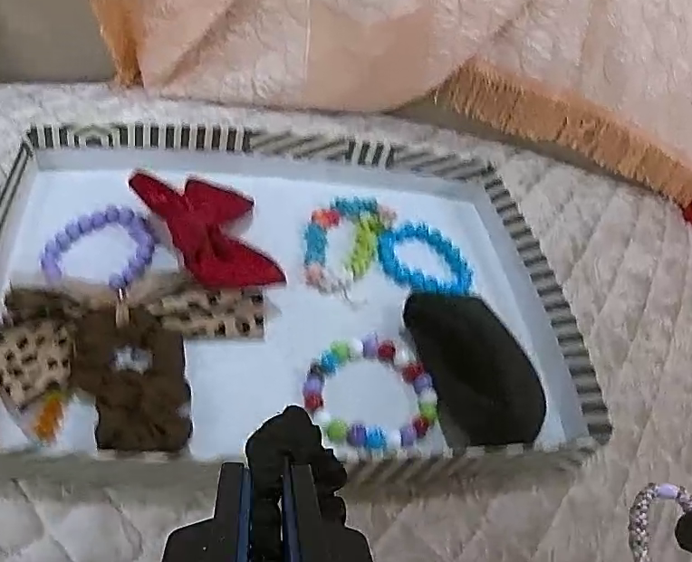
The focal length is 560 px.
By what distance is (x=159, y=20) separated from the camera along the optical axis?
1.316ft

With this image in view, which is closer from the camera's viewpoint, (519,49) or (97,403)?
(97,403)

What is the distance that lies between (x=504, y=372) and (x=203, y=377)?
0.492 feet

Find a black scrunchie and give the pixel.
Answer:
(287,449)

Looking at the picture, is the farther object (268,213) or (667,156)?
(667,156)

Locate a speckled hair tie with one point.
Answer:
[640, 544]

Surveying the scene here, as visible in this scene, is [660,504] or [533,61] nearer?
[660,504]

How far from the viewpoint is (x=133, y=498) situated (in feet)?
0.702

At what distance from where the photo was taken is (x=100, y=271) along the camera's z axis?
28.9 centimetres

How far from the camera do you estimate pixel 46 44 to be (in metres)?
0.432

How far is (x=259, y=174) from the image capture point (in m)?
0.375

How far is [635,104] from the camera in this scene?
1.579ft

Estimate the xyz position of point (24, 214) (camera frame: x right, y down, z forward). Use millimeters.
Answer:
(-195, -46, 302)

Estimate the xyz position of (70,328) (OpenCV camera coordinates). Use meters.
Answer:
(-0.131, 0.021, 0.243)

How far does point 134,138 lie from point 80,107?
0.115m

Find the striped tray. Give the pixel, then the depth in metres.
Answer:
(550, 290), 0.338 metres

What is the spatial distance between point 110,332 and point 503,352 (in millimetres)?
196

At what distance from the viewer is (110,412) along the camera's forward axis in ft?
0.716

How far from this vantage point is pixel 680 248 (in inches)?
19.71

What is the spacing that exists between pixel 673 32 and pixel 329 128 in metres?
0.356
